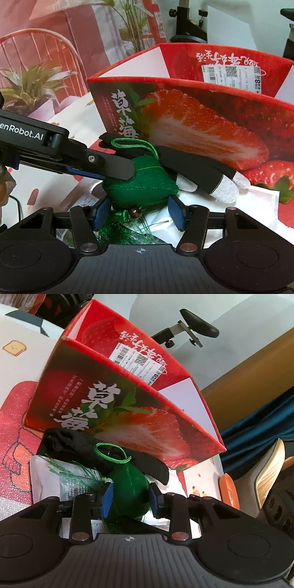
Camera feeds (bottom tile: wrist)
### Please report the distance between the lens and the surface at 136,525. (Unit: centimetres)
Approx. 14.3cm.

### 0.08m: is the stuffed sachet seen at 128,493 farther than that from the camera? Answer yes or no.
Yes.

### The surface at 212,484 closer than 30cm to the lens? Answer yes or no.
No.

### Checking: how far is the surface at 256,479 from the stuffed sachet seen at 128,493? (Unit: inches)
Approx. 25.6in.

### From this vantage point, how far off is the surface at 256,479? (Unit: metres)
Approx. 0.579m.

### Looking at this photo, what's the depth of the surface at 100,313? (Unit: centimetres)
Approx. 24.6cm.

